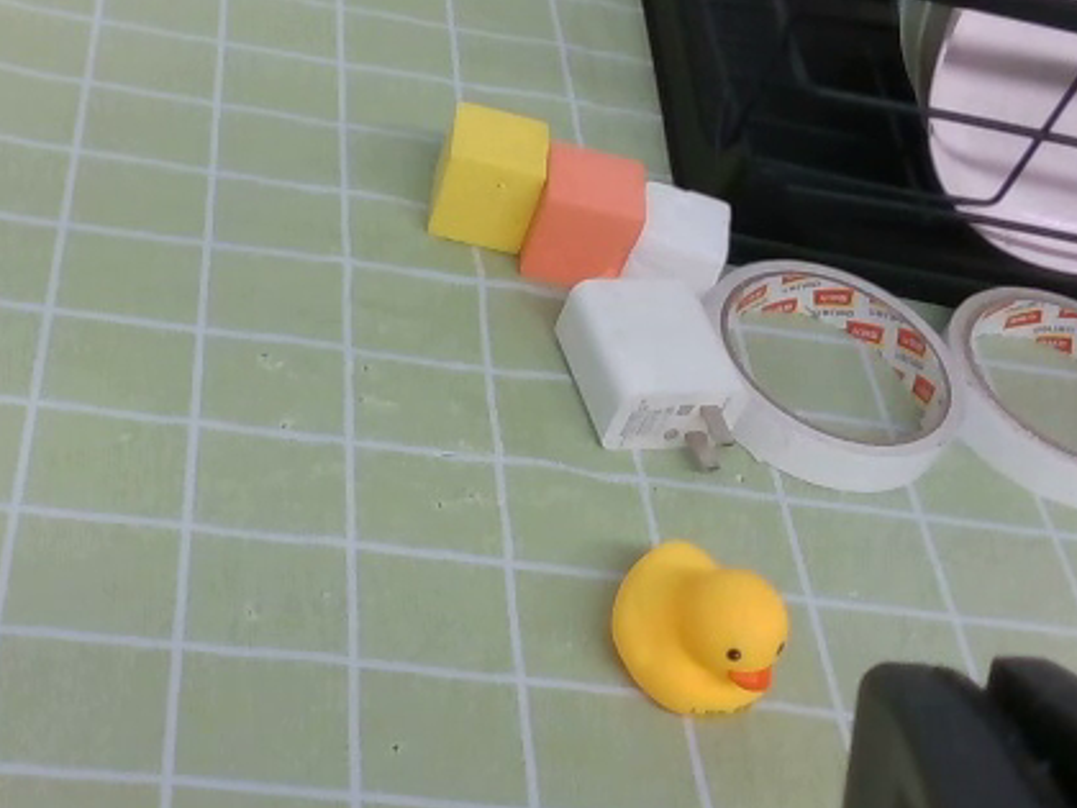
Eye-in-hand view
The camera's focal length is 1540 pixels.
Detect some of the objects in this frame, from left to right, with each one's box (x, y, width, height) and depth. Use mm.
- yellow block: [428, 103, 121, 151], 534 mm
- orange block: [518, 141, 128, 146], 528 mm
- white block: [556, 277, 190, 172], 492 mm
- yellow rubber duck: [610, 541, 177, 172], 419 mm
- white block: [623, 182, 108, 113], 540 mm
- tape roll: [703, 262, 261, 230], 506 mm

